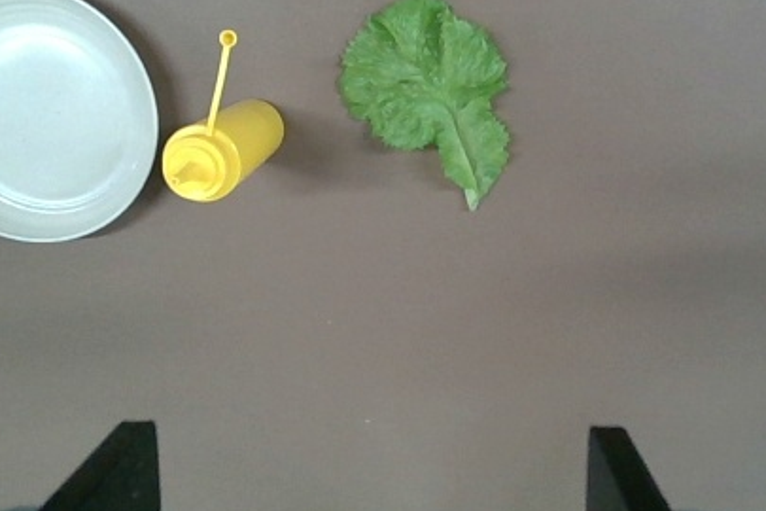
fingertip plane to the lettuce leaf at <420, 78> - 404 mm.
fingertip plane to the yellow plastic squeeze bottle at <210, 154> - 271 mm.
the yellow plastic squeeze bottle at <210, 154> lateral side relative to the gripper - Left.
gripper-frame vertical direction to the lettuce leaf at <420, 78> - Up.
